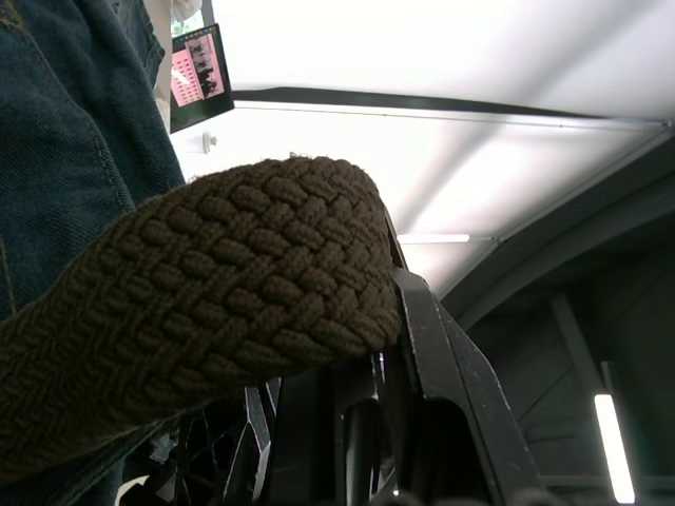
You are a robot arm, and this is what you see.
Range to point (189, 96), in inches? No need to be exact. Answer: 40 in
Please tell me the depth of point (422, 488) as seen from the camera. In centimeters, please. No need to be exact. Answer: 6 cm
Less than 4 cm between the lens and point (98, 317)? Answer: No
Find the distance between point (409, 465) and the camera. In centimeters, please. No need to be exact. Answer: 6 cm
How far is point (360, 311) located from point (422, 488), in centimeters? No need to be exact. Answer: 3 cm
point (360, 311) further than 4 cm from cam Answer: Yes
